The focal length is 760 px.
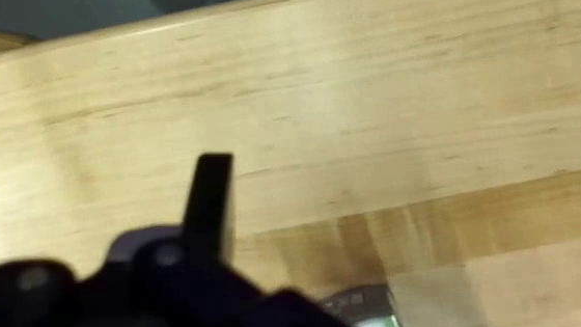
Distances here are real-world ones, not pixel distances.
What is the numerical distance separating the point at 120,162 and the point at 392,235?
0.118 metres

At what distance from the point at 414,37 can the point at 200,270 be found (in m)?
0.220

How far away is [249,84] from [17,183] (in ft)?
0.357

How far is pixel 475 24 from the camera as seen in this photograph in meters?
0.310

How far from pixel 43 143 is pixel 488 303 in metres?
0.198

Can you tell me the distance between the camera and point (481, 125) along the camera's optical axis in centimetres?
31.0

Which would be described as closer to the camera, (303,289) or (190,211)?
(190,211)

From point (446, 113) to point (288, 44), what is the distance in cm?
7.2

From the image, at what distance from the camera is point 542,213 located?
0.308 m

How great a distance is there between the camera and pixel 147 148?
0.325 meters

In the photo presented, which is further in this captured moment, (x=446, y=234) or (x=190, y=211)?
(x=446, y=234)

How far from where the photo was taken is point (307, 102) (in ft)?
1.041

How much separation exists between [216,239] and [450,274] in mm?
204

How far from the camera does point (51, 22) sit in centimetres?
141.1

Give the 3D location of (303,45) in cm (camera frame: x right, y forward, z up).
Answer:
(0.6, 31.7, 5.0)

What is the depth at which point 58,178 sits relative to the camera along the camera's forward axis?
0.329 m

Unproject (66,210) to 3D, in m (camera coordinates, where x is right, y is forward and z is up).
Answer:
(-0.095, 0.329, -0.020)

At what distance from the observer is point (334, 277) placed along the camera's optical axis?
31.7cm

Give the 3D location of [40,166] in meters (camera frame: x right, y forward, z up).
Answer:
(-0.107, 0.330, -0.001)

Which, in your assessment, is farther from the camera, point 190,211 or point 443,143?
point 443,143

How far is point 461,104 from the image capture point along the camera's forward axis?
311mm
